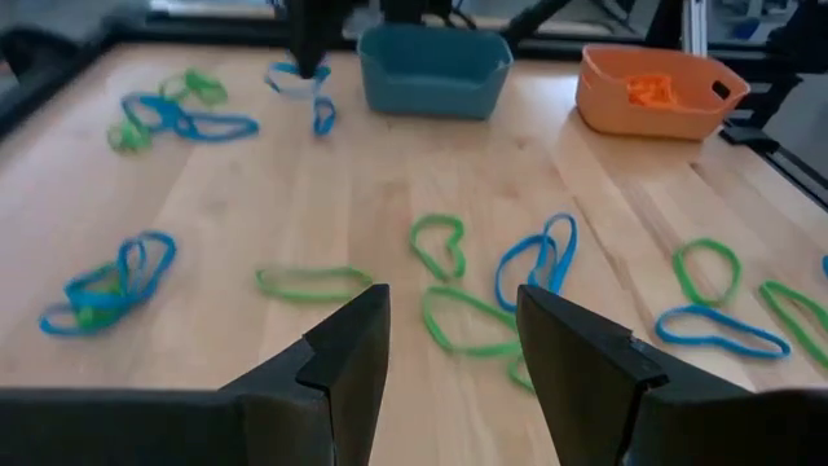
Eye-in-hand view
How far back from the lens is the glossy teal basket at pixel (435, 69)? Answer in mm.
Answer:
486
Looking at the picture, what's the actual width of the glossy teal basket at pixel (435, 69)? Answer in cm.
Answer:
14.2
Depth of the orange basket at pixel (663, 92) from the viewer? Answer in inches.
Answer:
17.3
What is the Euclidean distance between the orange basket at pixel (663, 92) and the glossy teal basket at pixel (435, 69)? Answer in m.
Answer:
0.247
